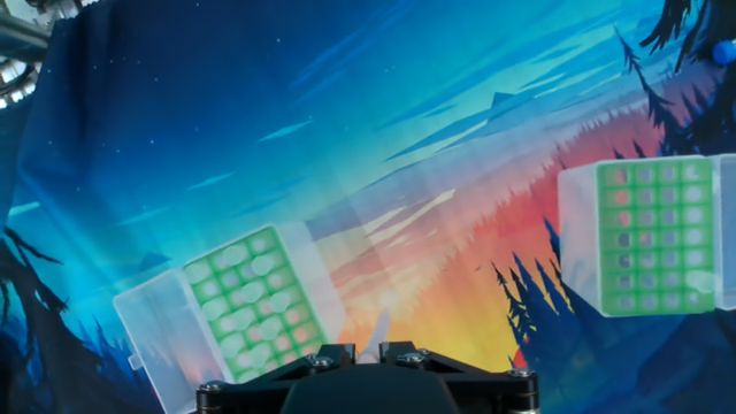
**Question:** If I'm looking through this camera, how far away is the spot at column 543, row 347? [m] Digits only.
**Answer:** 0.56

**Question:** Has the spot at column 373, row 104 got more than 0.2 m of space between it and the camera? (Y/N)
**Answer:** Y

**Question:** Which object, the spot at column 355, row 168 or the spot at column 614, row 261, has more distance to the camera?
**Answer:** spot at column 355, row 168

**Question:** i need the depth for the spot at column 374, row 185
[m] Digits only.
**Answer:** 0.56

**Question:** Distance from the spot at column 543, row 347 to the spot at column 602, row 382? [m] Digits only.
**Answer:** 0.07

**Question:** Camera-to-spot at column 436, row 70 range? [m] Digits only.
**Answer:** 0.55

**Question:** What's the depth of the spot at column 602, row 382 in this frame? [m] Digits only.
**Answer:** 0.56

